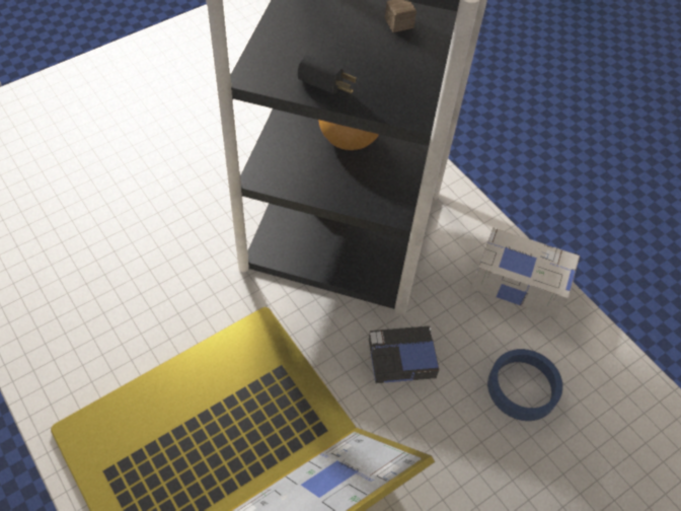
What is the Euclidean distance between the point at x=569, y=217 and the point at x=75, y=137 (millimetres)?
1578
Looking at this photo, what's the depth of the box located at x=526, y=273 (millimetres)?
1067
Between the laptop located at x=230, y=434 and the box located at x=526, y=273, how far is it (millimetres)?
460
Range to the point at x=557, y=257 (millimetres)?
1085
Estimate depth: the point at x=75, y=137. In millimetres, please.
1245
